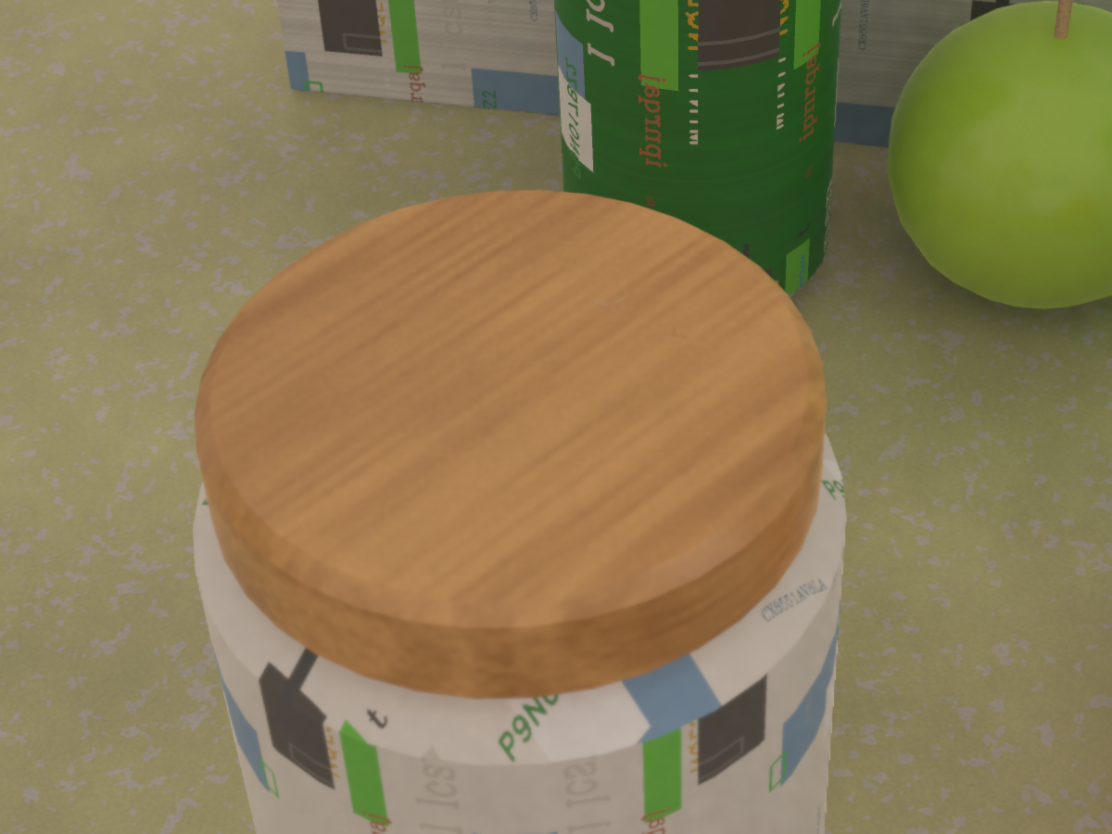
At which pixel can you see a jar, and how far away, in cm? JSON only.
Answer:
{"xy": [523, 530], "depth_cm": 22.3}

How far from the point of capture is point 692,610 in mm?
223

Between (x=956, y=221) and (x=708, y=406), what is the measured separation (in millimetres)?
185

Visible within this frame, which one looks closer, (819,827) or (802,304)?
(819,827)

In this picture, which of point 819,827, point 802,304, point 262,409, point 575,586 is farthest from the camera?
point 802,304

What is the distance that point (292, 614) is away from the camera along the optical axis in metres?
0.23

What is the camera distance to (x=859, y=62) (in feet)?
1.51

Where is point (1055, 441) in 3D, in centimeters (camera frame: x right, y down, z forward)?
(9.2, 0.5, 40.7)

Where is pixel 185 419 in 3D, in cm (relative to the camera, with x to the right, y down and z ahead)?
(-7.1, 0.0, 42.1)

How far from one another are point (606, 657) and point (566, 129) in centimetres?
21.3

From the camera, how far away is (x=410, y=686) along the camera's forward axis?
0.737 ft

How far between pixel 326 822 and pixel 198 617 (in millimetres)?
145

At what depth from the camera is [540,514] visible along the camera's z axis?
22.4cm

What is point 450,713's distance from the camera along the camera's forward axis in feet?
0.74

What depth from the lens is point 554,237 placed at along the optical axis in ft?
0.84

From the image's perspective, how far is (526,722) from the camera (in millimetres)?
226

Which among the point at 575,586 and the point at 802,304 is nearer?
the point at 575,586

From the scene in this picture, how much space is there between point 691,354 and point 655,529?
0.03 meters
